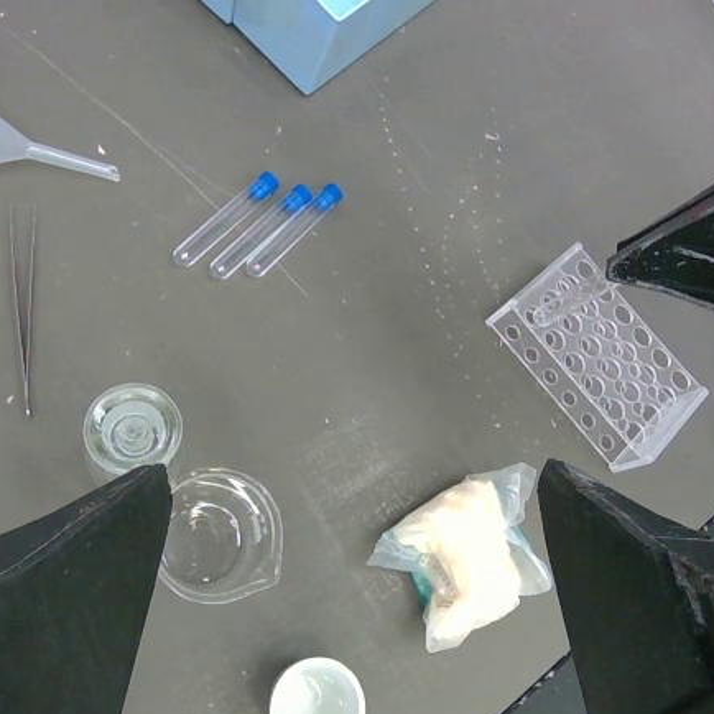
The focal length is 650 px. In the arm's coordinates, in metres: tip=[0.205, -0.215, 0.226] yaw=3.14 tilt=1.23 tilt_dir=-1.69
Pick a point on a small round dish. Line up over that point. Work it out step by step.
Small round dish: pixel (224, 543)
Going straight down, the gripper lands at: (239, 560)
Error right in the image ≈ -0.009 m
Error up in the image ≈ 0.008 m
Image right, in the arm's axes = (cos(yaw), sin(yaw)) = (cos(3.14), sin(3.14)) = (-1.000, 0.002)
Image up, in the arm's axes = (-sin(yaw), cos(yaw)) = (-0.002, -1.000)
Move = error right × image right + error up × image up = -0.009 × (-1.000, 0.002) + 0.008 × (-0.002, -1.000) = (0.009, -0.008) m
Target = tip + move = (0.205, -0.215) + (0.009, -0.008) = (0.214, -0.223) m
Length of the move = √(0.009² + (-0.008)²) = 0.012 m
Lined up already (within 0.02 m)? 0.012 < 0.02, so yes
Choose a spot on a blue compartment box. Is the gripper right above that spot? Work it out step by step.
Blue compartment box: pixel (311, 40)
Going straight down, the gripper lands at: (239, 560)
Error right in the image ≈ 0.020 m
Error up in the image ≈ 0.306 m
Image right, in the arm's axes = (cos(yaw), sin(yaw)) = (cos(3.14), sin(3.14)) = (-1.000, 0.002)
Image up, in the arm's axes = (-sin(yaw), cos(yaw)) = (-0.002, -1.000)
Move = error right × image right + error up × image up = 0.020 × (-1.000, 0.002) + 0.306 × (-0.002, -1.000) = (-0.021, -0.306) m
Target = tip + move = (0.205, -0.215) + (-0.021, -0.306) = (0.184, -0.521) m
Length of the move = √((-0.021)² + (-0.306)²) = 0.307 m
Lined up (within 0.02 m)? 0.307 ≥ 0.02, so no
